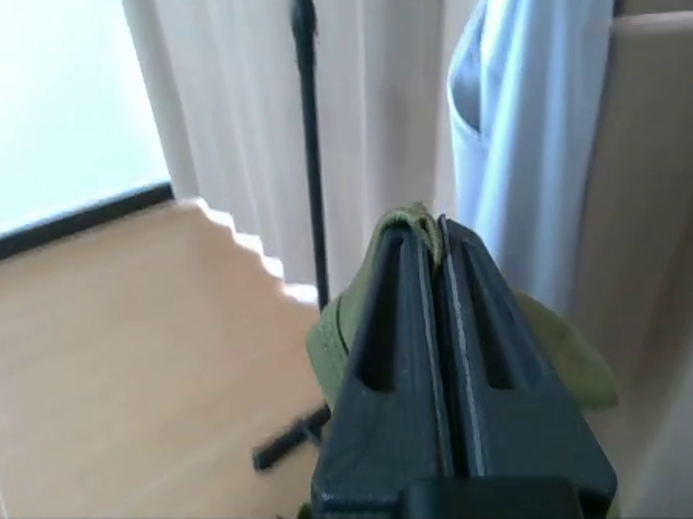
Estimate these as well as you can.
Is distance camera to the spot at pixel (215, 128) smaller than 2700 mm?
yes
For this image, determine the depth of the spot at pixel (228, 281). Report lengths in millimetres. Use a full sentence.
In this image, the depth of the spot at pixel (228, 281) is roughly 1391 mm.
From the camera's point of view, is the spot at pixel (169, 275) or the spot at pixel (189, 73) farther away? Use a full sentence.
Checking the spot at pixel (189, 73) against the spot at pixel (169, 275), the farther from the camera turns out to be the spot at pixel (169, 275).
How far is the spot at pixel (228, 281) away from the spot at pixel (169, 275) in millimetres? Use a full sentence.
The straight-line distance between the spot at pixel (228, 281) and the spot at pixel (169, 275) is 174 mm.
